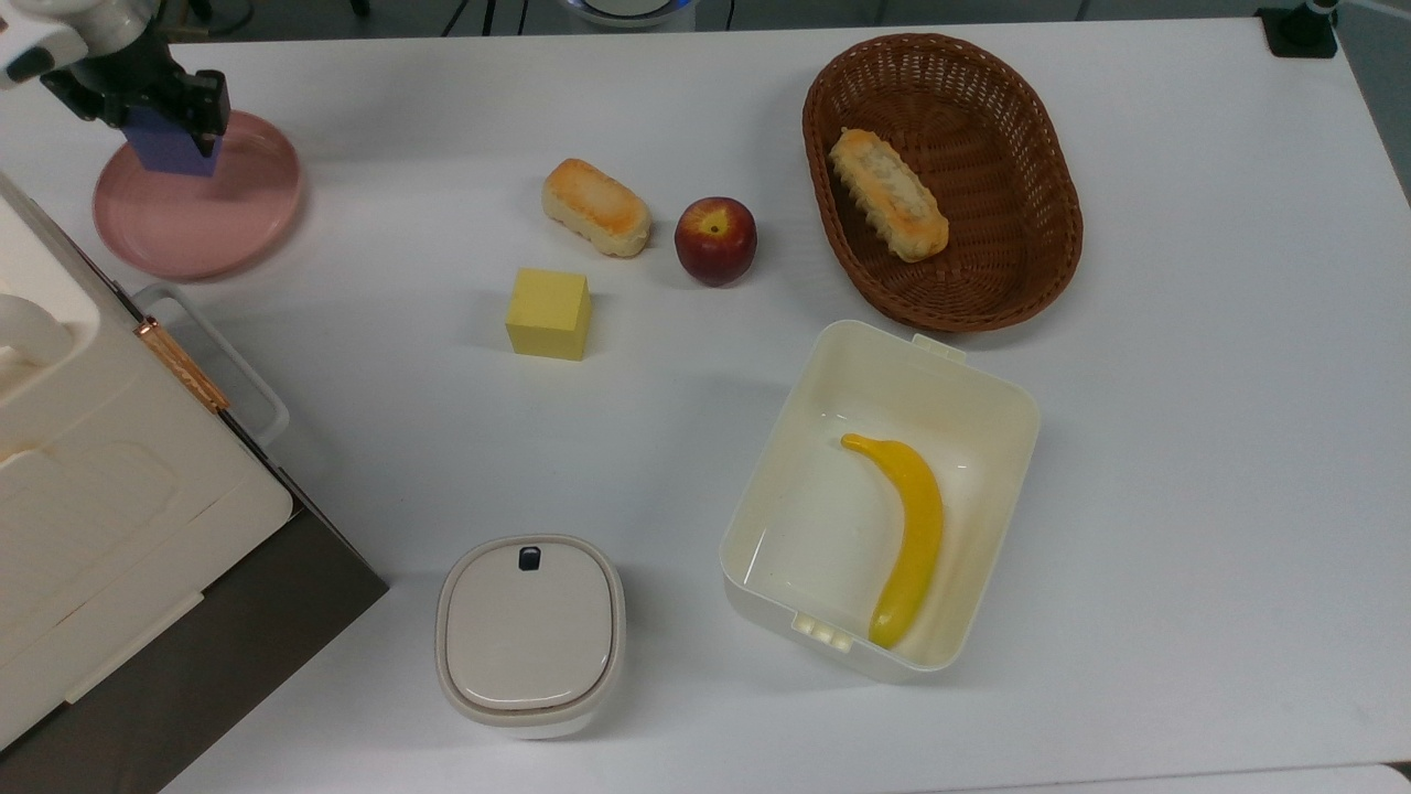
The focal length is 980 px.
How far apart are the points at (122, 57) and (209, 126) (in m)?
0.120
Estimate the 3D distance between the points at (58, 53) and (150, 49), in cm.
6.9
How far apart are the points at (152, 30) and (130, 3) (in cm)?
5.3
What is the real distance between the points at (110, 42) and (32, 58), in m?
0.051
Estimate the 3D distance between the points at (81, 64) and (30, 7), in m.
0.069
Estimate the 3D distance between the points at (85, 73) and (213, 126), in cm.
11.3
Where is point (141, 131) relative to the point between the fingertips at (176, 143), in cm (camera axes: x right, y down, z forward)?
-2.6, -0.8, -1.0
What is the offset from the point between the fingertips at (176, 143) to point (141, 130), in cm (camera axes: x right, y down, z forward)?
-2.6, -0.9, -1.0
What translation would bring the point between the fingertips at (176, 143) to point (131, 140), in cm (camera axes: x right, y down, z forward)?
-2.9, 0.3, -2.2
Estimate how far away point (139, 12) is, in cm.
72.2
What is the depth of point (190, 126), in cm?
85.1
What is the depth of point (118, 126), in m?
0.855
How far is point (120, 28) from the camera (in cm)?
71.2
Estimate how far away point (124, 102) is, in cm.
82.2
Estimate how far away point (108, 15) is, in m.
0.696
